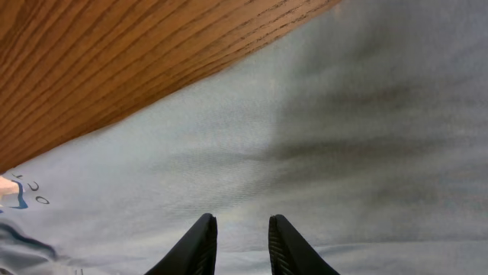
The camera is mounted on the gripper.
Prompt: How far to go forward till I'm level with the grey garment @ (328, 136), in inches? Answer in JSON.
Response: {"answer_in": 2.5}

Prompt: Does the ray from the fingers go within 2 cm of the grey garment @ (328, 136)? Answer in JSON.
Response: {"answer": false}

